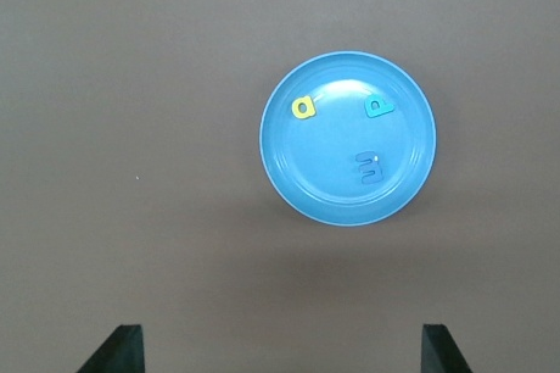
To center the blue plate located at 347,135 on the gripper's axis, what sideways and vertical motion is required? right: 48 mm, then up: 52 mm
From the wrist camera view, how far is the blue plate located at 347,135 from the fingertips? 396 mm
